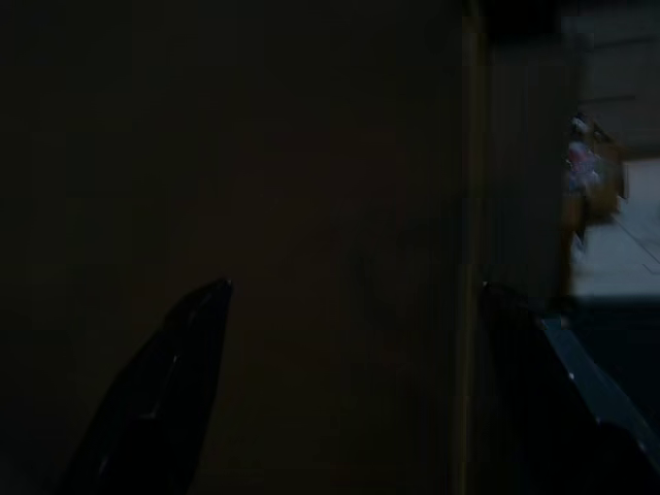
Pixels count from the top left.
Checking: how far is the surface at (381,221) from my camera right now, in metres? 0.255 metres
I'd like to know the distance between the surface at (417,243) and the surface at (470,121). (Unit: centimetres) 7.8 centimetres
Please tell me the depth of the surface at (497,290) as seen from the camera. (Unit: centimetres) 10.4 centimetres
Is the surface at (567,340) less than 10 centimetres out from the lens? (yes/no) yes
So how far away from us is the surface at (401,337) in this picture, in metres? 0.296 metres
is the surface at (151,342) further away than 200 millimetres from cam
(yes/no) no
